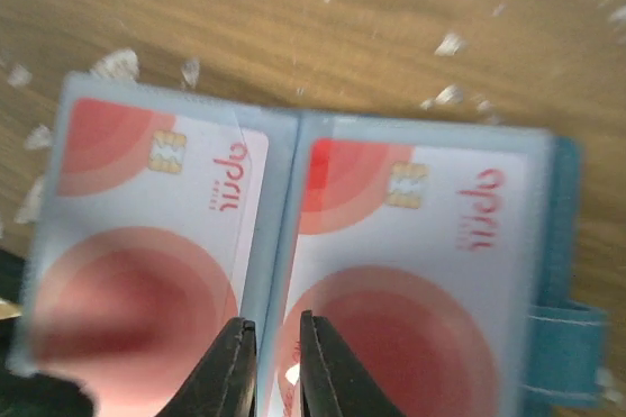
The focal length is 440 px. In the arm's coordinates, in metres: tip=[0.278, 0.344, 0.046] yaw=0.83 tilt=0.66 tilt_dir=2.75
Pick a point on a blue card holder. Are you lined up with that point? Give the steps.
Blue card holder: pixel (568, 331)
Where the gripper would land if it went straight down: (300, 327)
Gap right in the image ≈ 0.062 m
Gap up in the image ≈ 0.001 m
Image right, in the arm's axes = (cos(yaw), sin(yaw)) = (cos(0.83), sin(0.83)) = (0.675, 0.738)
Image up, in the arm's axes = (-sin(yaw), cos(yaw)) = (-0.738, 0.675)
Move = gap right * image right + gap up * image up = 0.062 * (0.675, 0.738) + 0.001 * (-0.738, 0.675) = (0.041, 0.046) m
Goal = tip + move = (0.278, 0.344) + (0.041, 0.046) = (0.319, 0.390) m
Distance to move = sqrt(0.041^2 + 0.046^2) = 0.062 m
Lined up (within 0.02 m)? 0.062 >= 0.02, so no
